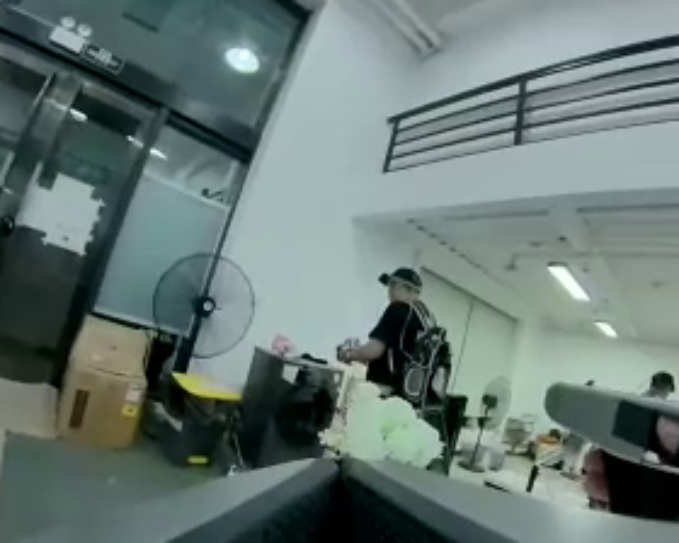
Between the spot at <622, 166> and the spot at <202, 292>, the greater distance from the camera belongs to the spot at <202, 292>.
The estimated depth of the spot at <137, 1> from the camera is 9.2 feet.
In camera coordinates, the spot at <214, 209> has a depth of 11.2 feet.
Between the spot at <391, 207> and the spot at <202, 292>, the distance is 6.7 feet.
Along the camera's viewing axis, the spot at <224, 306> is 10.4 feet out.
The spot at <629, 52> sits 7.8 feet from the camera.
